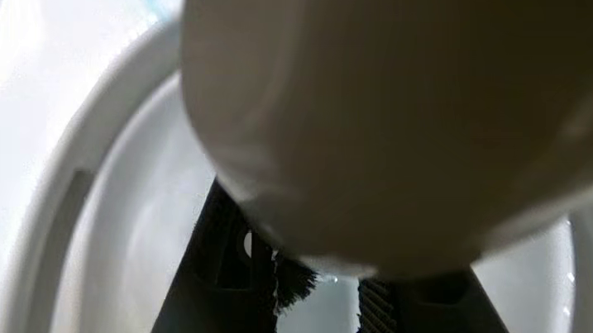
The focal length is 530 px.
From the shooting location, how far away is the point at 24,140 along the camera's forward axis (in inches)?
9.14

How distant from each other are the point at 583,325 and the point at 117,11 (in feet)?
0.953

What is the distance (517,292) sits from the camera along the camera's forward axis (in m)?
0.333

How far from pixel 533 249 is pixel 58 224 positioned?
0.269 metres

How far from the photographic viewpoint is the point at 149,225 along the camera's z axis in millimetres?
334

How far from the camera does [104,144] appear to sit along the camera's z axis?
27.2 cm

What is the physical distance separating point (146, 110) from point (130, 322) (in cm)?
13.6

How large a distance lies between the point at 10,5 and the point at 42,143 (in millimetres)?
67

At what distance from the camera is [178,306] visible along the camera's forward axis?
0.267 feet

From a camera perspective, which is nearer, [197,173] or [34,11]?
[34,11]

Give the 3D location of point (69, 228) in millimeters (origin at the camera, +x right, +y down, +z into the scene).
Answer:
(-119, 32, 272)

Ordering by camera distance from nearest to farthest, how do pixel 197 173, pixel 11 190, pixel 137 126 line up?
pixel 11 190, pixel 137 126, pixel 197 173

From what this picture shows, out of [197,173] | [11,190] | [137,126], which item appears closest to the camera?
[11,190]

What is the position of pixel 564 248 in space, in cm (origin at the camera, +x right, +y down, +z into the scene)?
(15.3, 4.7, 31.7)

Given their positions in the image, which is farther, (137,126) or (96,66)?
(137,126)

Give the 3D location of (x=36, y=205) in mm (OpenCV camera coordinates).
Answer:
(-117, 17, 232)

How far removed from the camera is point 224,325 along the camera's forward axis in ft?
0.261

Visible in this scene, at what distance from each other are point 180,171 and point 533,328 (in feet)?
0.762

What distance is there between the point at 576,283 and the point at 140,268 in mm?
258

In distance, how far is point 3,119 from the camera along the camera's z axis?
233 millimetres

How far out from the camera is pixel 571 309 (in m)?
0.310

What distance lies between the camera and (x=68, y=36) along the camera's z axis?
0.783 feet
